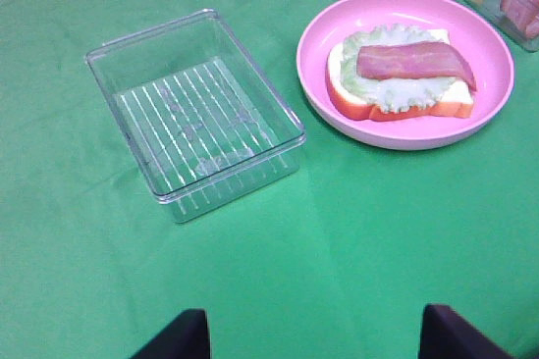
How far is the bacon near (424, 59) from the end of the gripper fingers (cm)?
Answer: 40.7 centimetres
